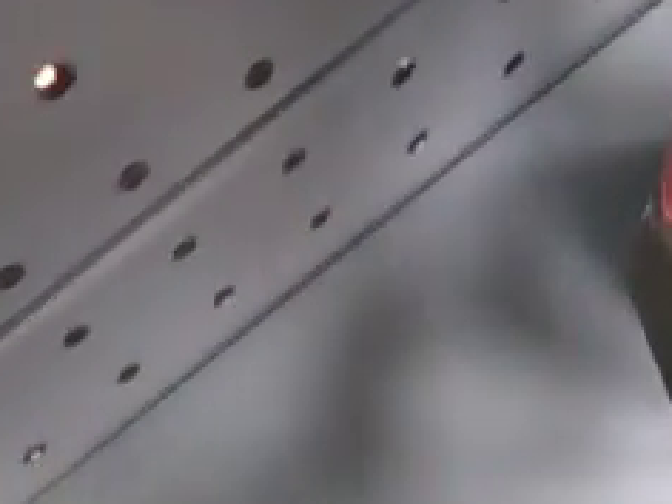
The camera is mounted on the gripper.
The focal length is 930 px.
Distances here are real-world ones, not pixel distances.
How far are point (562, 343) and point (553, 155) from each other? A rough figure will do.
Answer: 4 cm.
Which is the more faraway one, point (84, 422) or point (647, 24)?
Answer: Point (647, 24).
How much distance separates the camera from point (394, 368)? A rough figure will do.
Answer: 19 cm.
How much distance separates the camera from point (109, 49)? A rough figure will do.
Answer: 12 cm.
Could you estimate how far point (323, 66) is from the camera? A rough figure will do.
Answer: 16 cm.
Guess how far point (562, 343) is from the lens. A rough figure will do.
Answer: 19 cm.
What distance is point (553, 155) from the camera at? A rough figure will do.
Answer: 21 cm.
